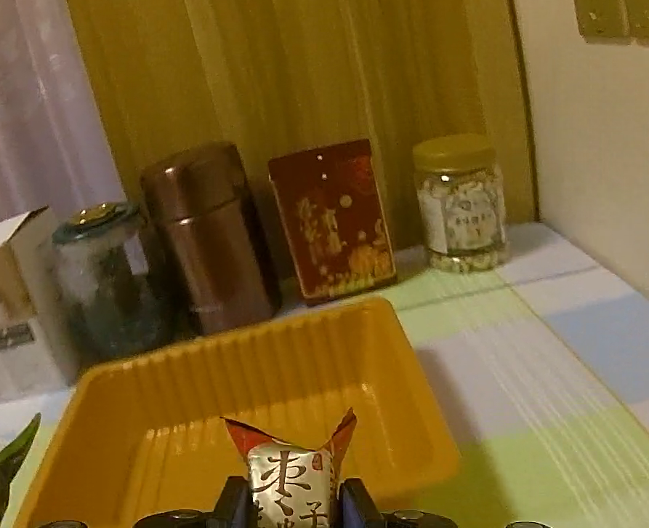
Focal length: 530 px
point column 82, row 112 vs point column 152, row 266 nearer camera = Point column 152, row 266
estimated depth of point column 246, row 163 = 62 cm
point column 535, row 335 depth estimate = 46 cm
